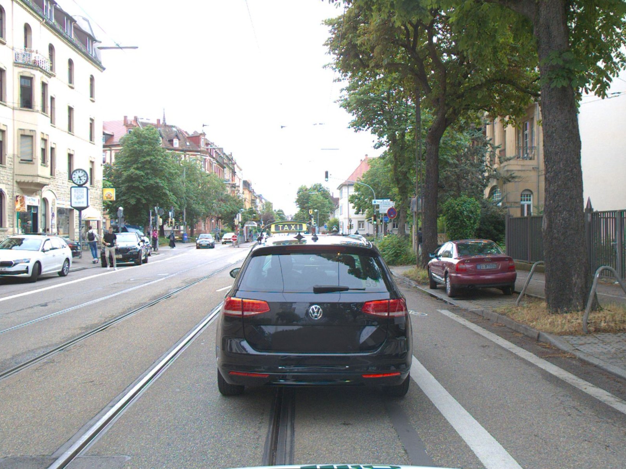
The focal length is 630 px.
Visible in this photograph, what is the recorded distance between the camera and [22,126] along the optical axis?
127ft

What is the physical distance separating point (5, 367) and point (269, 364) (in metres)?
4.07

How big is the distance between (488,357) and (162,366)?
407cm

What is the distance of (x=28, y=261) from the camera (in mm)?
20756

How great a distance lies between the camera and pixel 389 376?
4.89 m

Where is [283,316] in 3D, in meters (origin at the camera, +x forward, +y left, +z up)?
(5.03, 0.23, -0.62)

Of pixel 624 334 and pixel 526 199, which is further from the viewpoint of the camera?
pixel 526 199

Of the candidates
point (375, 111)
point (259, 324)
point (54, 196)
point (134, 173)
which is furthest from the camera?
point (134, 173)

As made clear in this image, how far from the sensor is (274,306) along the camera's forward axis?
5.06 meters

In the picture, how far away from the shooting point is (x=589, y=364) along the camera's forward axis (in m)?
7.81

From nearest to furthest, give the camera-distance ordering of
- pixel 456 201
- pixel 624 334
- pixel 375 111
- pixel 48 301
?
pixel 624 334
pixel 48 301
pixel 375 111
pixel 456 201

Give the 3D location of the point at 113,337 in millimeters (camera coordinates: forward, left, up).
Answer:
(9278, 2920, -1444)

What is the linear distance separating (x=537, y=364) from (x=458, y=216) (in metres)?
26.3

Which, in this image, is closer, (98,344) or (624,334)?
(98,344)

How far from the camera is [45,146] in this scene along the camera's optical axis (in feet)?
134

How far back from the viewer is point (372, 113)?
2993 cm

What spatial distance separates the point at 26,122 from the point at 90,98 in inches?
569

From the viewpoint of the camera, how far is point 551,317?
10343 millimetres

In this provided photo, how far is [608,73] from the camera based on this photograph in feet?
39.6

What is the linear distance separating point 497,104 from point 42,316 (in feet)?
56.0

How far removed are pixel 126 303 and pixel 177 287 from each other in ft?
13.4

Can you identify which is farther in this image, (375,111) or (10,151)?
(10,151)

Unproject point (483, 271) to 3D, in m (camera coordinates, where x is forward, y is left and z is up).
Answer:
(15.68, -4.24, -0.87)
